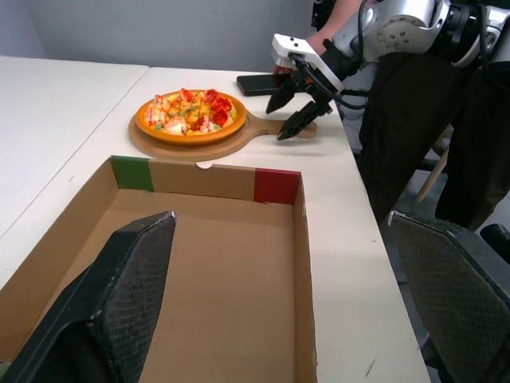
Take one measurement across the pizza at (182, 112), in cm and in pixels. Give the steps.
Actual size ~ 13.2 cm
Edges: (145, 112), (237, 112)
Apparent size = 237 - 145 = 92 px
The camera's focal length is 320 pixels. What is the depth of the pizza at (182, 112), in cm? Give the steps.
Depth = focal length * actual size / apparent size = 320 * 13.2 / 92 = 45.9 cm
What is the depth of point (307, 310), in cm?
23.4
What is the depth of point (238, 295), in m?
0.268
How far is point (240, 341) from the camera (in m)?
0.240
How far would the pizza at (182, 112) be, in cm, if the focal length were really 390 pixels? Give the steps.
Depth = focal length * actual size / apparent size = 390 * 13.2 / 92 = 56.0 cm
